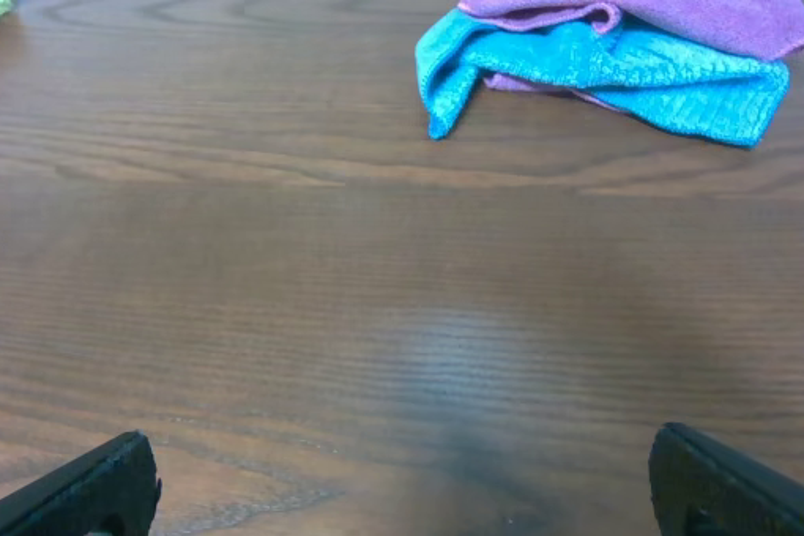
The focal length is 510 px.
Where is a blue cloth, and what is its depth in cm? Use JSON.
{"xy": [702, 92], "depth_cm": 32.1}
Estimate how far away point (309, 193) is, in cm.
31.4
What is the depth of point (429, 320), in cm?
25.1
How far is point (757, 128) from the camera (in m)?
0.305
